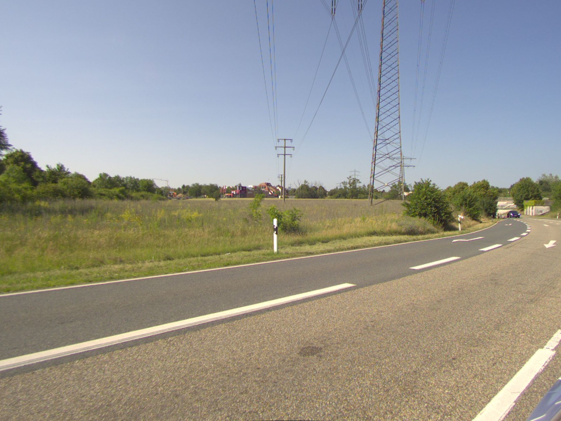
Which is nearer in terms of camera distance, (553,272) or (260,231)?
(553,272)

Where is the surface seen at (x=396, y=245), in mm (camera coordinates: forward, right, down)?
(14327, 4801, 1390)

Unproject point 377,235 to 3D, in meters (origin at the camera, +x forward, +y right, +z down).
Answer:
(18.15, 5.09, 1.25)

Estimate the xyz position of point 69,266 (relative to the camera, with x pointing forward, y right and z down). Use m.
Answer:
(8.69, -5.16, 1.32)

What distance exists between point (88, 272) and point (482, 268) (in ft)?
31.1

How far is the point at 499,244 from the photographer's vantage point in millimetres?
14561

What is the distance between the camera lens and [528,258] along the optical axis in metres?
10.4

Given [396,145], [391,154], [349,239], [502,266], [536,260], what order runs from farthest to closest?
[396,145]
[391,154]
[349,239]
[536,260]
[502,266]

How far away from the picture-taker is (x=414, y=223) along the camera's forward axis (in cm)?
2404

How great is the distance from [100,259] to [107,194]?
6401cm

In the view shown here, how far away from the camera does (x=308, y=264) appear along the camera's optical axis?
30.4 feet

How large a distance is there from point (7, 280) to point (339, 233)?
492 inches

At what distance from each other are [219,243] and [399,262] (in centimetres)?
686

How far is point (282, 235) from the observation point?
15.9m

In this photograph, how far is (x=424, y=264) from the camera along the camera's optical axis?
9318mm

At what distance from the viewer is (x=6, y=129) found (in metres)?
28.1

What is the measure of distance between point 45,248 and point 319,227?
12415mm

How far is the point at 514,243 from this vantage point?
15219 mm

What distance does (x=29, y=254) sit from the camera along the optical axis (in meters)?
9.28

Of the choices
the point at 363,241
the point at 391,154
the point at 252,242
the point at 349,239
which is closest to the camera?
the point at 252,242

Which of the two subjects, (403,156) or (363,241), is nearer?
(363,241)

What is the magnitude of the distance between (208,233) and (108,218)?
11832 millimetres
